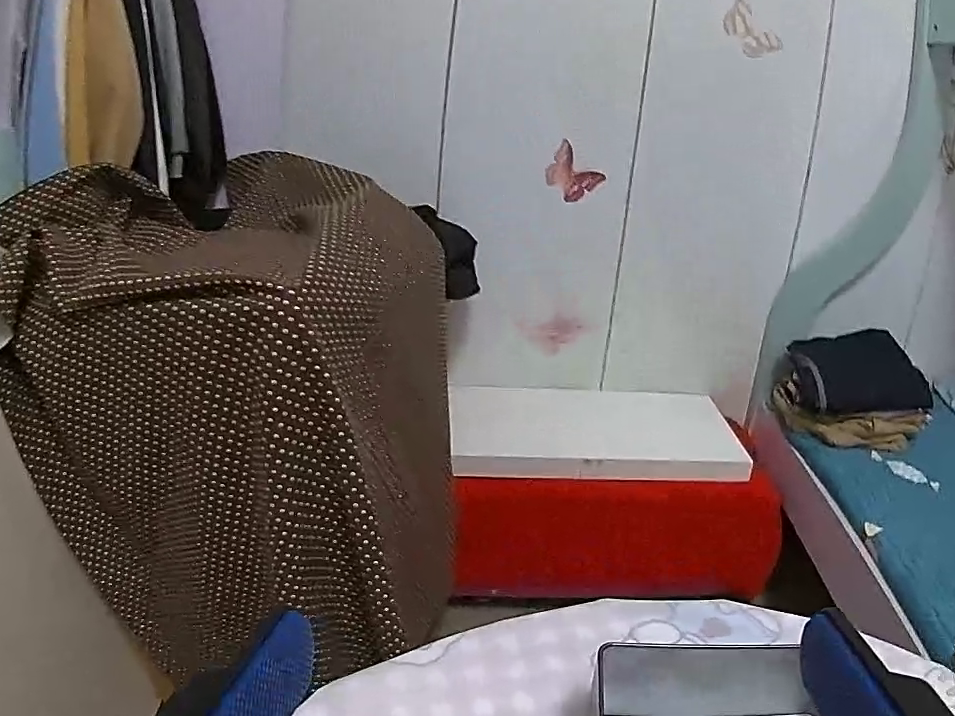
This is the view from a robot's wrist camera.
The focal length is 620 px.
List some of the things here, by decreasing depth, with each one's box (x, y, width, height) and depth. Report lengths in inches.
white board: [450, 386, 302, 97], 47.7 in
folded dark clothing: [778, 329, 155, 86], 46.5 in
folded dark clothing: [411, 205, 69, 96], 42.5 in

